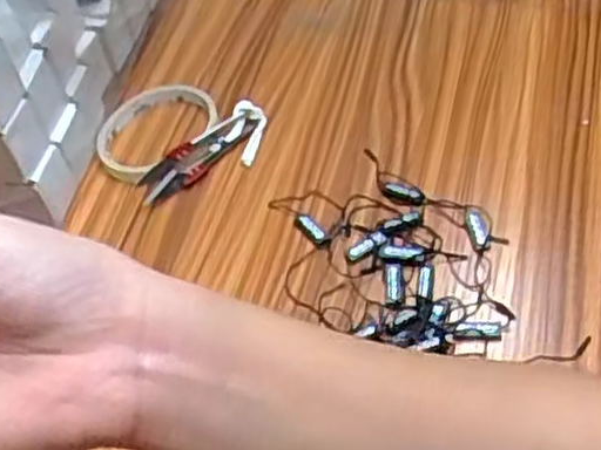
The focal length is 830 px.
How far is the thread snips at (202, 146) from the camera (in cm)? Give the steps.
Edge pixels: (145, 205), (267, 116)
Real size ~ 10.3 cm
Size in pixels = sqrt((267 - 145)**2 + (205 - 116)**2) = 151 px
Depth = focal length * real size / size in pixels = 830 * 10.3 / 151 = 56.6 cm
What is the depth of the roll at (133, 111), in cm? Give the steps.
Edge pixels: (104, 168), (207, 92)
Real size ~ 9.1 cm
Size in pixels = sqrt((207 - 104)**2 + (168 - 92)**2) = 128 px
Depth = focal length * real size / size in pixels = 830 * 9.1 / 128 = 59.0 cm
